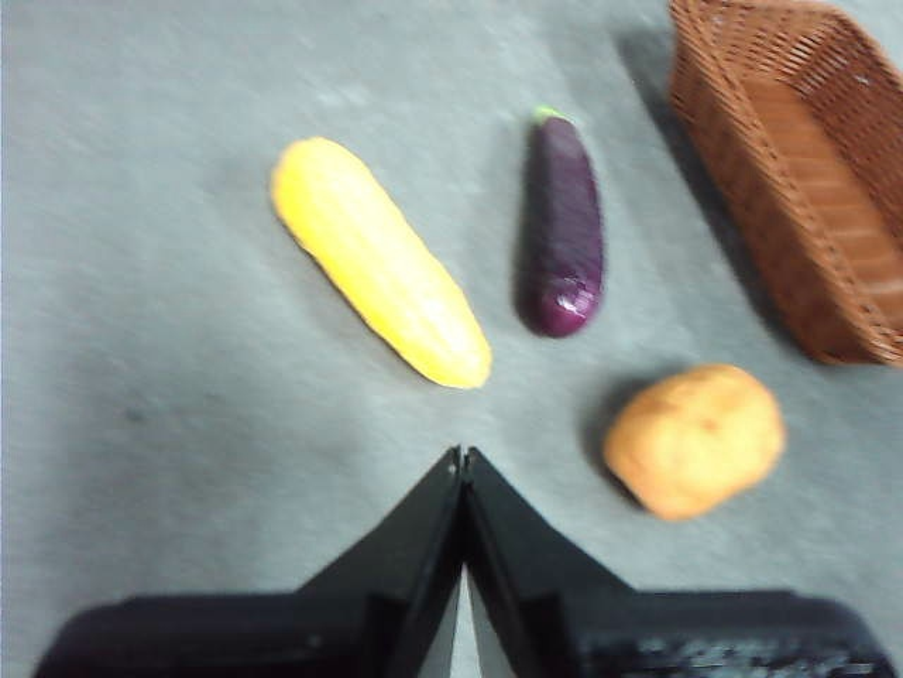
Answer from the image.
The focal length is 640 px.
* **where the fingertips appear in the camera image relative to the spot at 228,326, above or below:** below
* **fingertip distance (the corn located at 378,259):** 0.159 m
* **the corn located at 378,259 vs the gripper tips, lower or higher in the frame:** higher
